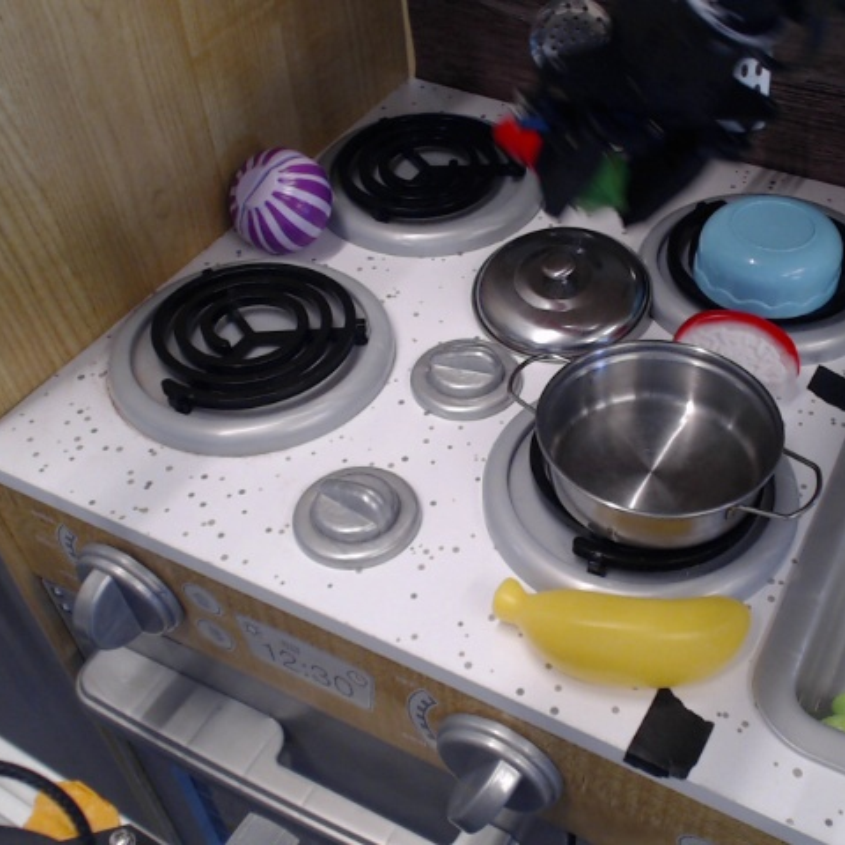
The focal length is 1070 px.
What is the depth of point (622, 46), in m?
0.39
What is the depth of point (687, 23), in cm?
35.3
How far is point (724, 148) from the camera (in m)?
0.42
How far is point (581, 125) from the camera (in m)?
0.38
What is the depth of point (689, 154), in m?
0.41
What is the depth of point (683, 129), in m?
0.41
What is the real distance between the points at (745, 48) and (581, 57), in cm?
6.0
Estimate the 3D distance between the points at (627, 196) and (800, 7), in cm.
12.3
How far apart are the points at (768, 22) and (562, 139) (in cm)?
8.4
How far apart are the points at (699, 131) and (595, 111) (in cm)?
4.7
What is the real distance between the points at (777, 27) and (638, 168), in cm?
9.4
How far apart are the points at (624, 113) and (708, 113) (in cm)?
3.2
